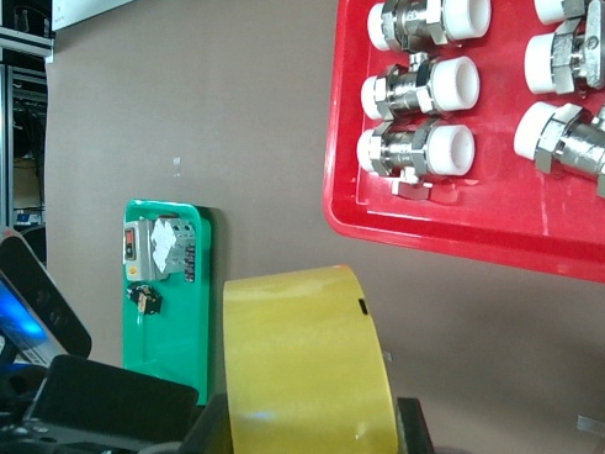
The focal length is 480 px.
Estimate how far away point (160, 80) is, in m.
0.785
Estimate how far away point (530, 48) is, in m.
0.328
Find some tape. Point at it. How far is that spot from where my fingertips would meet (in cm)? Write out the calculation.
Where the fingertips would meet: at (319, 422), depth ≈ 16.4 cm
Tape: at (304, 370), depth ≈ 14.1 cm
Forward = object depth − fingertip depth = 14.1 − 16.4 = -2.3 cm
Right of the fingertips ≈ -0.3 cm
Down from the fingertips ≈ -2.4 cm
Total distance = √(forward² + right² + down²) = √((-2.3)² + (-0.3)² + (-2.4)²) = 3.3 cm
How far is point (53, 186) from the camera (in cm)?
118.2
